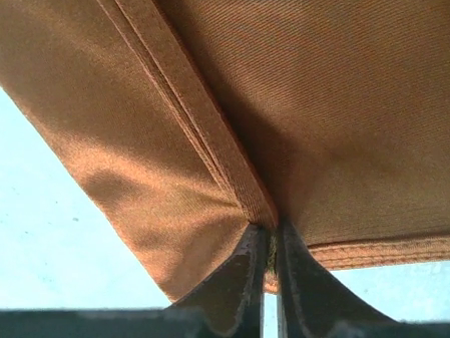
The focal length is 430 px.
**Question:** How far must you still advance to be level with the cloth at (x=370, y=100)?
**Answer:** 7 millimeters ahead.

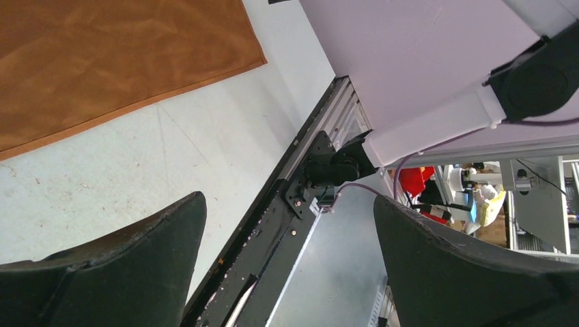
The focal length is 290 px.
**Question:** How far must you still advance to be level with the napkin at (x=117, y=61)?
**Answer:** 227 millimeters ahead.

